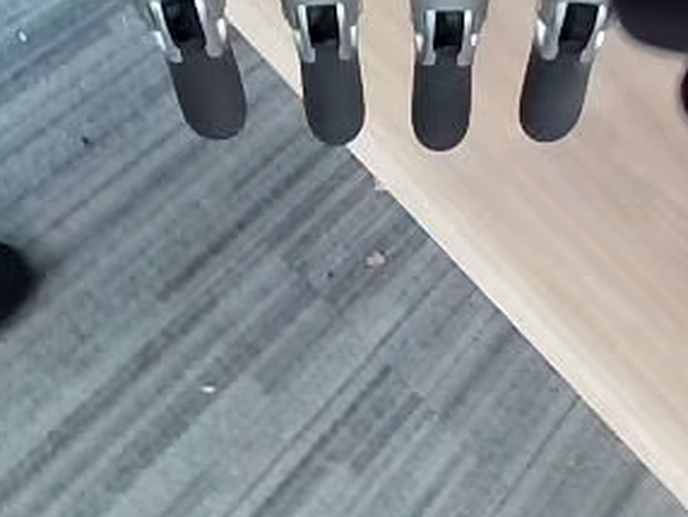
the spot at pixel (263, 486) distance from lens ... 0.588 m
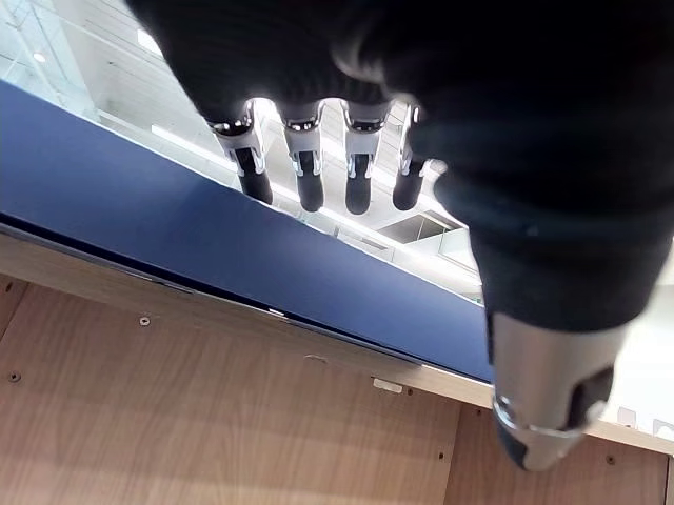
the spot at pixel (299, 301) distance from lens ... 0.127 m
